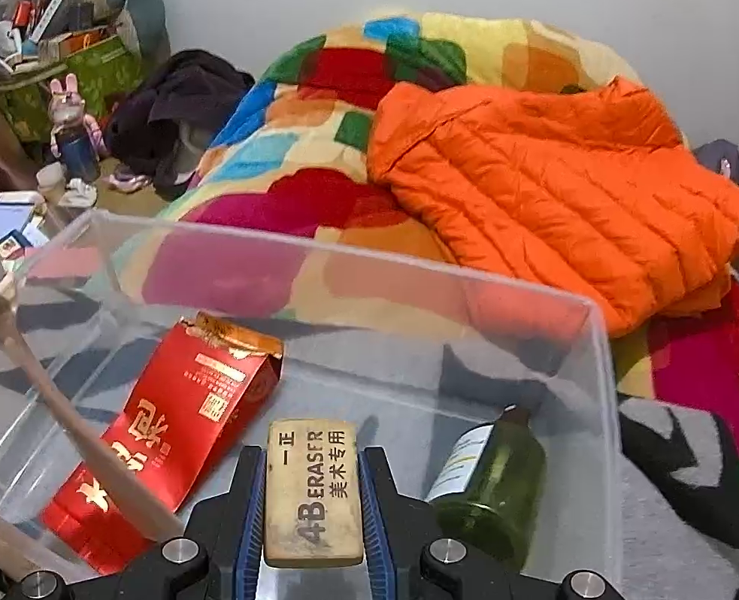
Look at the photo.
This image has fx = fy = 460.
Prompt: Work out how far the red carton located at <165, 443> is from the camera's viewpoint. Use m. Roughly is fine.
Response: 0.18

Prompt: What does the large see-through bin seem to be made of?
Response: Clear plastic

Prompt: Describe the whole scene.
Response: A gripper holds a block-shaped eraser over a clear bin that contains a red carton and a green bottle. Behind the bin, an orange quilted item lies on a multicoloured patterned blanket. On the left are a dark heap of fabric, a pink rabbit-eared figure and assorted clutter.

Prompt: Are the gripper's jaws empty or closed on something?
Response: Closed on something

